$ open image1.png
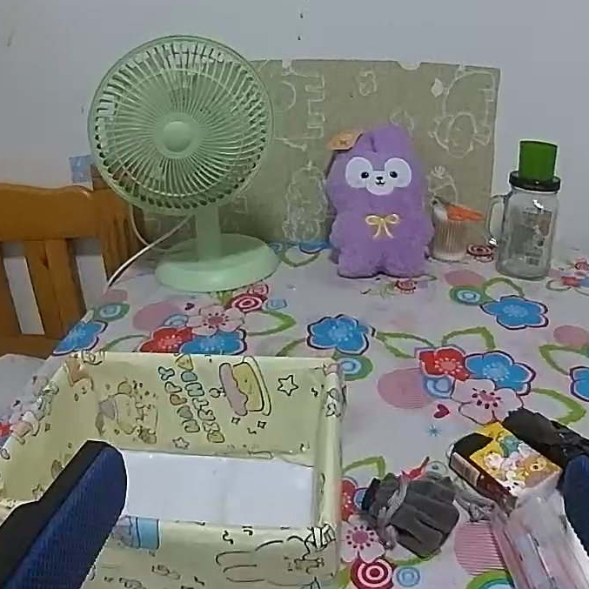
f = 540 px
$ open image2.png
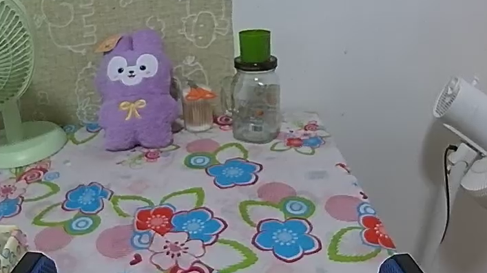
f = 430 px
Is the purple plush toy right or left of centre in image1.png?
right

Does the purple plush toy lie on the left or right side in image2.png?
left

